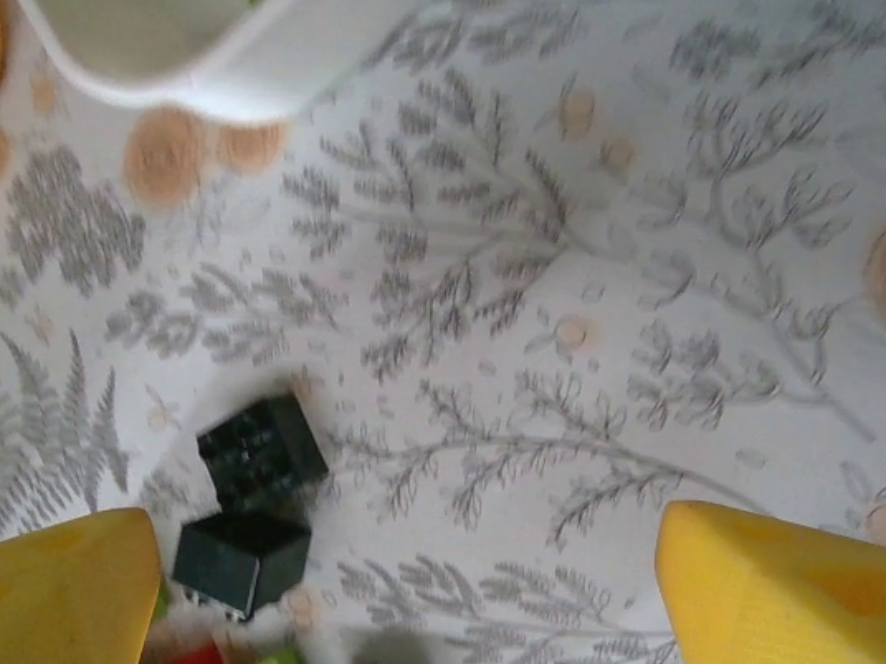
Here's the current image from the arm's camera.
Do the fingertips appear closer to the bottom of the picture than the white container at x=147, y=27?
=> Yes.
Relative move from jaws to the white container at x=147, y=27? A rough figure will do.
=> 10 cm to the left, 6 cm up, 20 cm forward.
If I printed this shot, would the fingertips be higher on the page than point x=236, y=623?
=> Yes.
